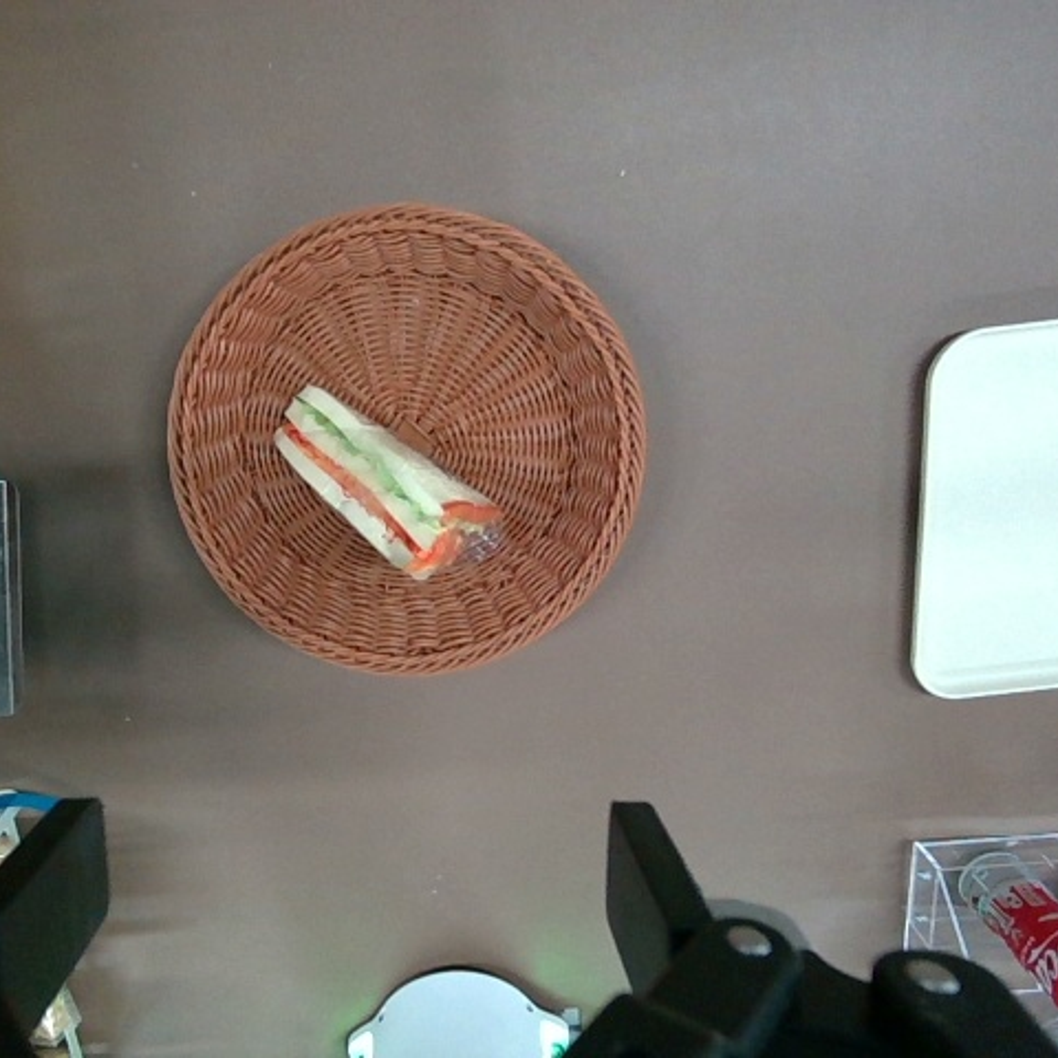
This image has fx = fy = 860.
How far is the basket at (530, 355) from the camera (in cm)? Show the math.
Physical size: about 29.5 cm
Opposite edges: (170, 483), (643, 397)
Size in the image = sqrt((643 - 170)^2 + (483 - 397)^2) = 481 px
Distance = focal length * physical size / size in the image = 860 * 29.5 / 481 = 52.7 cm
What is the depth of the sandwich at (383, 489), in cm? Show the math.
Physical size: about 5.5 cm
Opposite edges: (357, 528), (410, 450)
Size in the image = sqrt((410 - 357)^2 + (528 - 450)^2) = 94 px
Distance = focal length * physical size / size in the image = 860 * 5.5 / 94 = 50.3 cm
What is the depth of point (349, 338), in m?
0.544
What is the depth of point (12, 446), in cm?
58.5
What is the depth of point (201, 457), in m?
0.541
